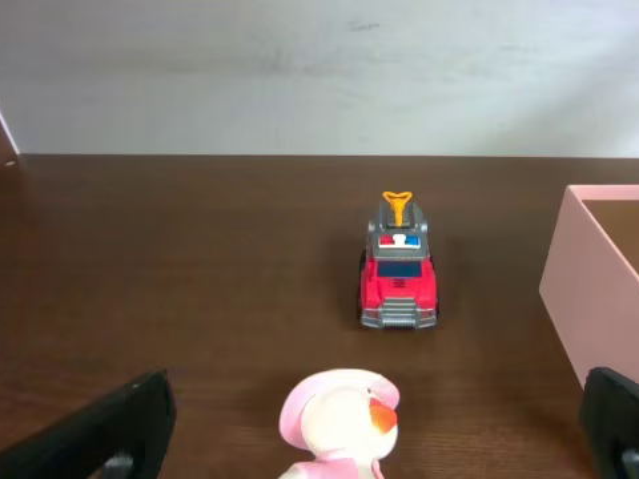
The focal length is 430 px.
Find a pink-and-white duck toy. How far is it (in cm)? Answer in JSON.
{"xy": [340, 417], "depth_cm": 22.9}
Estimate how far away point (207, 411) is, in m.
0.28
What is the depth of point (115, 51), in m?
0.56
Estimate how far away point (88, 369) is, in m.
0.31
